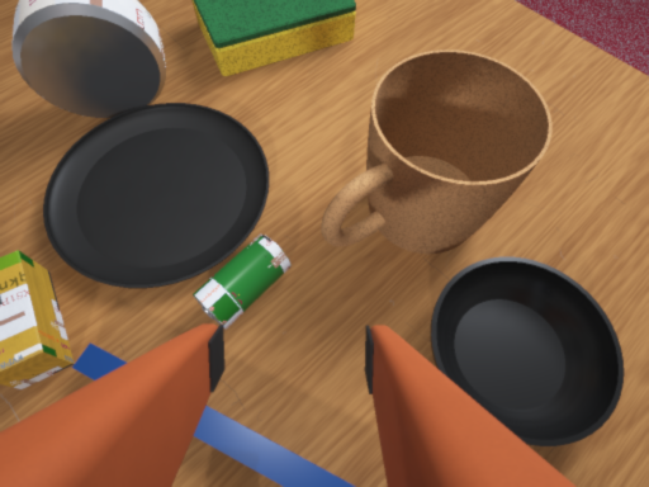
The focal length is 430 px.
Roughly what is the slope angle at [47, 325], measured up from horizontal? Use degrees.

roughly 90 degrees

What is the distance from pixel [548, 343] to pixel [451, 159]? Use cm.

roughly 12.6 cm

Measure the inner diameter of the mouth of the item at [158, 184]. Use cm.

roughly 13.6 cm

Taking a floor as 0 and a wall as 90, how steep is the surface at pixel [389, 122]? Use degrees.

roughly 86 degrees

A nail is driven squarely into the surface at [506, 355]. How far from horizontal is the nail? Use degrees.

roughly 90 degrees

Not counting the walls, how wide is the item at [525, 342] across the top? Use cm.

roughly 8.9 cm

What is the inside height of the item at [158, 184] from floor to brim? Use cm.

roughly 0.8 cm

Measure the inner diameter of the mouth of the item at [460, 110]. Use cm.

roughly 8.2 cm

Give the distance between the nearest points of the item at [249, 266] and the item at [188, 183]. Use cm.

roughly 0.6 cm

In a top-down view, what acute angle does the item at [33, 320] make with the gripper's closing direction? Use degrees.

roughly 61 degrees

